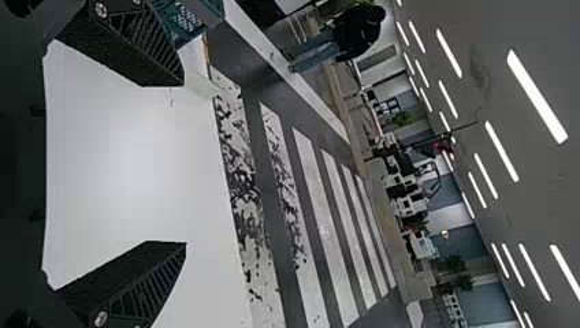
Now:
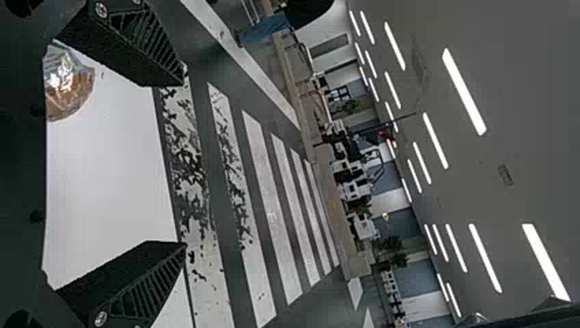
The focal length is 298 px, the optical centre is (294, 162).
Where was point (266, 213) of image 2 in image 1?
[319, 231]
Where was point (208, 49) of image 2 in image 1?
[259, 71]
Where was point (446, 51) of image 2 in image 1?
[511, 54]
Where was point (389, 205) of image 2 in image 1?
[448, 222]
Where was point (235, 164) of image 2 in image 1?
[288, 182]
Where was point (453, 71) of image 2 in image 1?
[521, 76]
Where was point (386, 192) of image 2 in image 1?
[444, 207]
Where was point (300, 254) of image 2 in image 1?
[355, 275]
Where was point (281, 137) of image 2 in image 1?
[331, 152]
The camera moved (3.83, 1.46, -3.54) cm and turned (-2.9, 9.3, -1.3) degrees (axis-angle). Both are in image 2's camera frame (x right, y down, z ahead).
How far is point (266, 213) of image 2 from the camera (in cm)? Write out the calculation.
Match in image 1: (319, 231)
Lens distortion: small
With the camera's turn undone = (319, 231) rotated by (2.9, -9.3, 1.3) degrees = (269, 215)
Shift in x = 269 - 266 = 3 px, too small to triangulate
Estimated depth ~ 321.4 cm
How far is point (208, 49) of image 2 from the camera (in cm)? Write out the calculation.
Match in image 1: (259, 71)
Lens distortion: small
With the camera's turn undone = (259, 71) rotated by (2.9, -9.3, 1.3) degrees = (210, 50)
Shift in x = 210 - 208 = 2 px, too small to triangulate
Estimated depth ~ 321.2 cm
